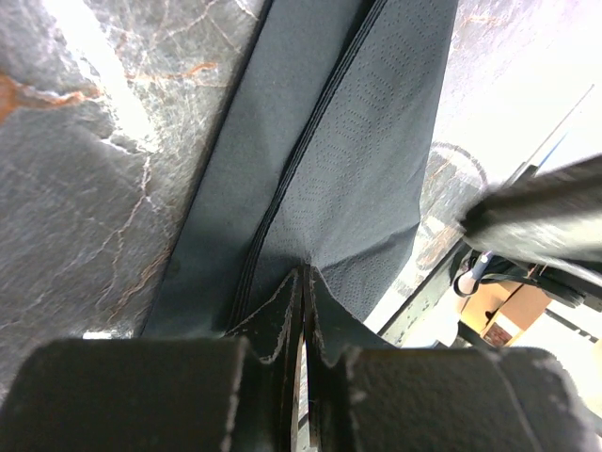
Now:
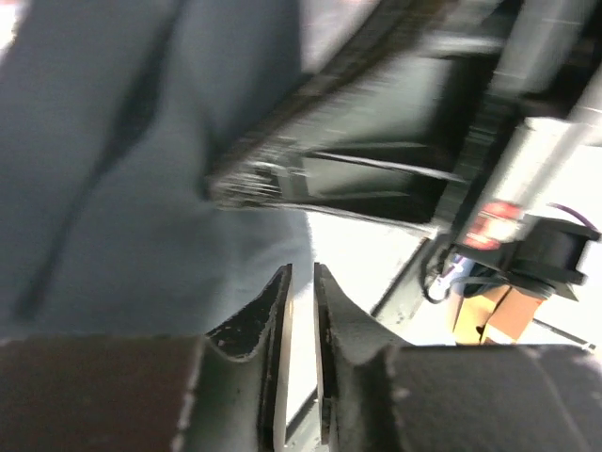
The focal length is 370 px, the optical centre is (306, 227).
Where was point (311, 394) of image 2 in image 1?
hidden
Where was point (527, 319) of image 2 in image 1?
[538, 312]
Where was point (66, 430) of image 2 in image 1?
on the gripper
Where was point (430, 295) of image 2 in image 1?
[459, 287]
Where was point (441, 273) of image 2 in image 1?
[471, 266]
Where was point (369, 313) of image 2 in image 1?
[404, 302]
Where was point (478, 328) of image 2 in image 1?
[487, 313]
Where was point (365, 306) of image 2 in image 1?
[402, 296]
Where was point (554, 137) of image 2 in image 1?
out of view
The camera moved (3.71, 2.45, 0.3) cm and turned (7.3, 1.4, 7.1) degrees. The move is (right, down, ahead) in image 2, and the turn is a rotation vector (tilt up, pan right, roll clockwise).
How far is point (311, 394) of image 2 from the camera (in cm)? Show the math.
In image 1: hidden, so can't triangulate
Estimated depth ≈ 29.3 cm
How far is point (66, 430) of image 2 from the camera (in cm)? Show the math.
In image 1: it moves with the camera, so can't triangulate
Estimated depth ≈ 2.9 cm
